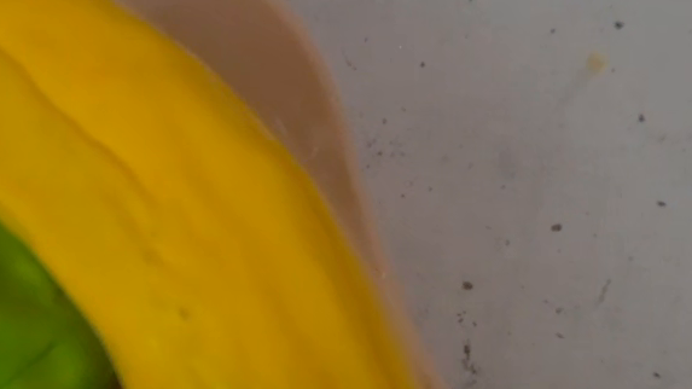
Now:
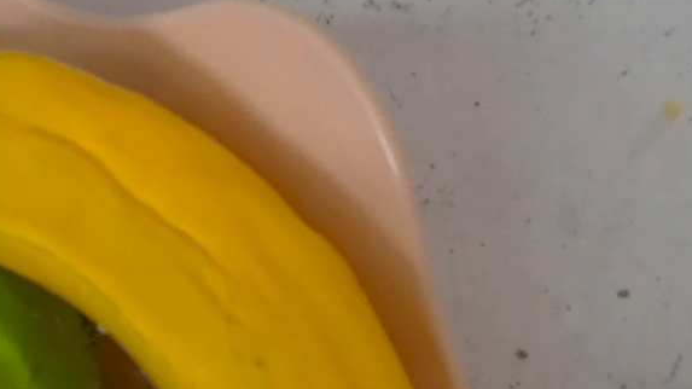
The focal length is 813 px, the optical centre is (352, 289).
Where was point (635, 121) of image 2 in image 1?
[564, 74]
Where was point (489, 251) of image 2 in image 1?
[437, 196]
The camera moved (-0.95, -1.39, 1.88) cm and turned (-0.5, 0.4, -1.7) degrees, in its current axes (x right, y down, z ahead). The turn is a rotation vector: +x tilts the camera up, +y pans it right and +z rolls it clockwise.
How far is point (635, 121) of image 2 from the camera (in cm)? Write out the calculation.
Same point in image 1: (564, 74)
Lens distortion: small, but non-square pixels can throw off triangulation
Depth by eye: about 16.6 cm
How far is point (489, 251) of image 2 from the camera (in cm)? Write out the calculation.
Same point in image 1: (437, 196)
Lens distortion: small
Corrected for the turn = (437, 196) rotated by (0.5, -0.4, 1.7) degrees = (434, 191)
Parallax in y = 191 - 251 = -60 px
Pixels from centre = 191 - 289 = -98 px
Depth = (focal length * move down - pixels from centre * move ahead) / parallax = (813 * (-1.39) - (-98) * 1.88) / (-60) = (-1130.07 - (-184.24)) / (-60) = -945.83 / (-60) = 15.8 cm
